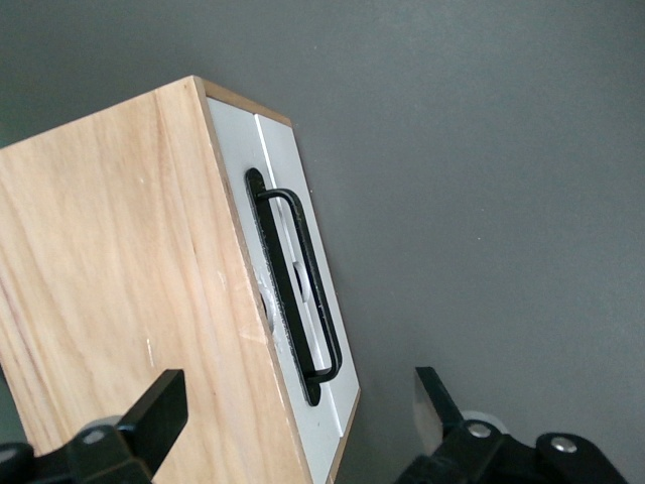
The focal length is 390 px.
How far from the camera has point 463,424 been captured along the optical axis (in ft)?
0.361

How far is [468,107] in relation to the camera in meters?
0.418

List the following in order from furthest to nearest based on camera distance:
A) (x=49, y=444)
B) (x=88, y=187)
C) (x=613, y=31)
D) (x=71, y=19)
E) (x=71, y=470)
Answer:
(x=71, y=19), (x=613, y=31), (x=49, y=444), (x=88, y=187), (x=71, y=470)

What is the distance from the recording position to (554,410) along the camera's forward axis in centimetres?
44.5

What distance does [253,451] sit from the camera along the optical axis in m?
0.295

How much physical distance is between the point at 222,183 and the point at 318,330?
0.499 ft

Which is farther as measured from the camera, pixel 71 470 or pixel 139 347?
pixel 139 347

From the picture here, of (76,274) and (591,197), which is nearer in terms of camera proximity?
(76,274)

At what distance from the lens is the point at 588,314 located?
16.58 inches

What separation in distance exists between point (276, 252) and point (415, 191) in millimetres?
199

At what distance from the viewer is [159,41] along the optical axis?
1.603ft

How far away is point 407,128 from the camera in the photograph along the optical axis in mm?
436

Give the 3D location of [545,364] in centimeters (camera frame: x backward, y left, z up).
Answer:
(-43.9, -25.0, -13.4)

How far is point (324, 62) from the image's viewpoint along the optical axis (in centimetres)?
44.5

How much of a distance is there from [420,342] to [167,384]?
1.249 feet

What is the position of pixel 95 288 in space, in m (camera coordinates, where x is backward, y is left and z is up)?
(-0.307, 0.183, -0.034)

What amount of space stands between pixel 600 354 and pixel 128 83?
0.656 metres

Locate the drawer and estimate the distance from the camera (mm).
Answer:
(302, 303), 334 mm
